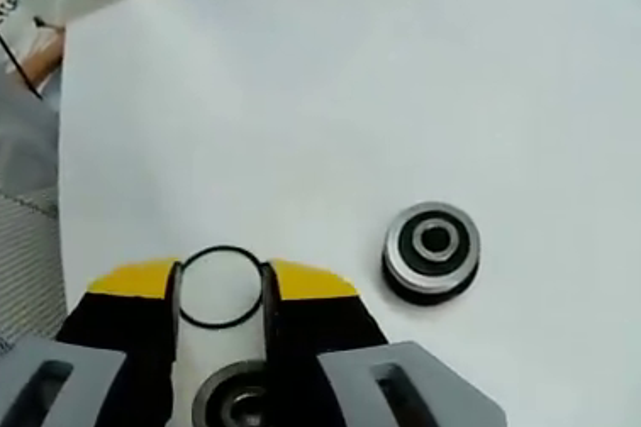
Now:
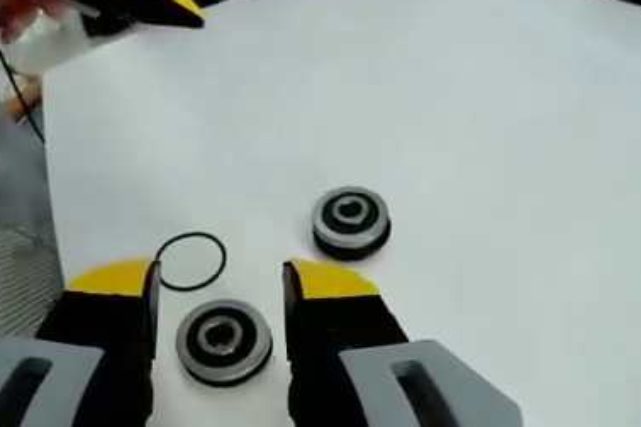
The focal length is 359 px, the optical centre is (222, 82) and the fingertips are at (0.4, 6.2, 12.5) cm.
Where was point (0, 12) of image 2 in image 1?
out of view
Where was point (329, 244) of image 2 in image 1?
[403, 285]
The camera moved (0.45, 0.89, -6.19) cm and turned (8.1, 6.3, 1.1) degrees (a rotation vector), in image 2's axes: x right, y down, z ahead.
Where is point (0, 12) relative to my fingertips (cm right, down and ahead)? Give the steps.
In image 1: out of view, so can't triangulate
Depth by eye: about 21.0 cm
Right of the camera: about -15.3 cm
Down from the camera: about -4.8 cm
Offset = (right, down, depth) - fingertips = (-15.3, -4.8, 21.0) - (0.4, 6.2, 12.5) = (-15.7, -11.0, 8.5) cm
Between the fingers? no
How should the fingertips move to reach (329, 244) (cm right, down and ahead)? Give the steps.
In image 1: (403, 285)
Lens distortion: too large to triangulate
Depth by eye: about 16.5 cm
Right of the camera: about 5.5 cm
Down from the camera: about 8.3 cm
Offset = (right, down, depth) - fingertips = (5.5, 8.3, 16.5) - (0.4, 6.2, 12.5) = (5.1, 2.1, 4.0) cm
Between the fingers? no
